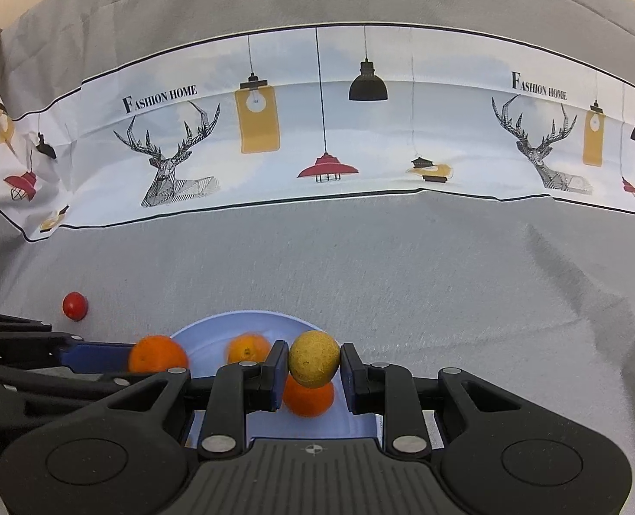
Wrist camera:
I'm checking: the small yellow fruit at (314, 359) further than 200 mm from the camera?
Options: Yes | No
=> No
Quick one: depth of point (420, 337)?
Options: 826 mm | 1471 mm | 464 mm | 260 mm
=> 260 mm
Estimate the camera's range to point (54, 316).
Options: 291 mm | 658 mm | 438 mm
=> 291 mm
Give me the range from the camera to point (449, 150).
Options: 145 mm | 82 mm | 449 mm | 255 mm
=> 449 mm
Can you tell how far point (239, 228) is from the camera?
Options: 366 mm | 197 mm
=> 366 mm
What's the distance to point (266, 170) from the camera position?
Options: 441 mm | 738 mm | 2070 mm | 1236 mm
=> 441 mm
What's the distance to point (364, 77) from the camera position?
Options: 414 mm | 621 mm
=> 414 mm
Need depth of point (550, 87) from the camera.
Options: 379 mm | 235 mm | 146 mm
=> 379 mm
